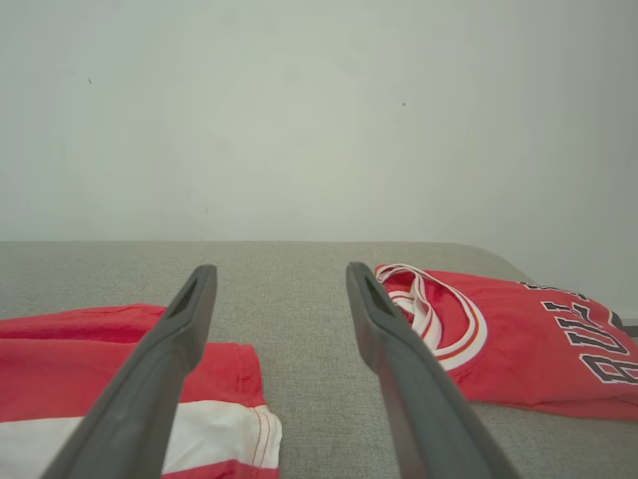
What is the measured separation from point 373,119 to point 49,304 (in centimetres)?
58.4

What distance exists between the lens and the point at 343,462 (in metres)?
0.198

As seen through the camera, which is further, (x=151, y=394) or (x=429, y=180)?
(x=429, y=180)

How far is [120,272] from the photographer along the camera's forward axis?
38.1 centimetres

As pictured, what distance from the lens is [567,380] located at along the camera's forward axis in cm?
24.2

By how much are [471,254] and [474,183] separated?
226mm

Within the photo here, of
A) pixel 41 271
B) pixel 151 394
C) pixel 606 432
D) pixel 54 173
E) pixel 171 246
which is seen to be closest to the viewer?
pixel 151 394

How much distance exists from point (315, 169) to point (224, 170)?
0.182 metres

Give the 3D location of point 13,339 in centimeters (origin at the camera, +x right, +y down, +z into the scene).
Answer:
(-20.2, 6.5, 18.9)

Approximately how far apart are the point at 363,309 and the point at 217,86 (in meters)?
0.618

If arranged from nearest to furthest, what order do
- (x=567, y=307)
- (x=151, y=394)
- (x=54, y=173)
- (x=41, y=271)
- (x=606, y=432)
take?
(x=151, y=394) < (x=606, y=432) < (x=567, y=307) < (x=41, y=271) < (x=54, y=173)

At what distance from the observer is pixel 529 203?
716mm

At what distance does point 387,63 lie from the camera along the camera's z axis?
60.3cm

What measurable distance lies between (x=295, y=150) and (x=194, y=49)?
24.5 cm

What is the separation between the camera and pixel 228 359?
0.751 feet

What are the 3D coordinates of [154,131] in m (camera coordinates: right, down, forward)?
(-0.315, -0.208, 0.612)

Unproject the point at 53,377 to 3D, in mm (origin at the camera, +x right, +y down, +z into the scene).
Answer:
(-167, 86, 181)

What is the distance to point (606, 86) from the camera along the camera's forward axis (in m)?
0.634

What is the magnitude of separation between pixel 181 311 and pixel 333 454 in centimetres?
17.5

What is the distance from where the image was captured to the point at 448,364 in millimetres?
242

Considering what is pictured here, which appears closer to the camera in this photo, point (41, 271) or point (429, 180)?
point (41, 271)

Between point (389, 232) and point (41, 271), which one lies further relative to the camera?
point (389, 232)

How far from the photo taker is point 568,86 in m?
0.633
